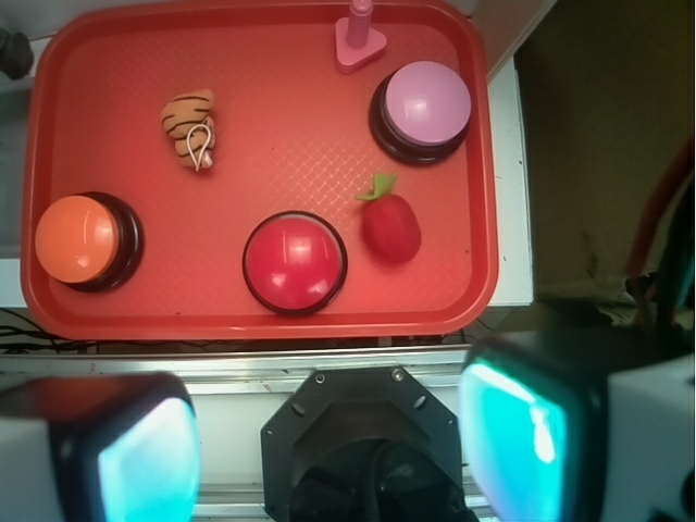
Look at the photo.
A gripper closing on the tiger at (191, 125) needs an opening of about 3.8 cm.
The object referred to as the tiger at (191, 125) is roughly 5.7 cm long.
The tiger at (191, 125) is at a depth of 27.3 cm.
